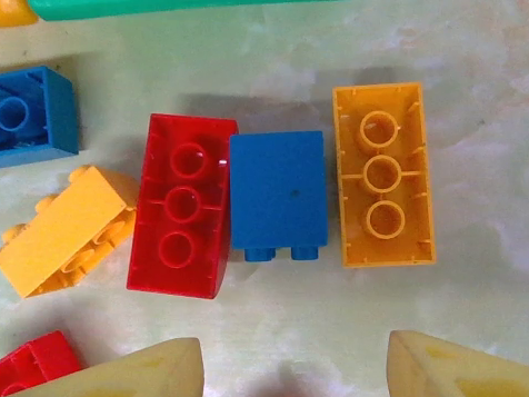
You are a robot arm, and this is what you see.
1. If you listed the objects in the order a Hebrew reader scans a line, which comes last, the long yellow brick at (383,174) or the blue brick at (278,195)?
The blue brick
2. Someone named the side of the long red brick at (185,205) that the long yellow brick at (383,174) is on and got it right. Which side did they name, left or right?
Right
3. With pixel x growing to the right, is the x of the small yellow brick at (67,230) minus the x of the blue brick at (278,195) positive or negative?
Negative
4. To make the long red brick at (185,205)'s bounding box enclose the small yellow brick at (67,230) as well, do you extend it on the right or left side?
Left
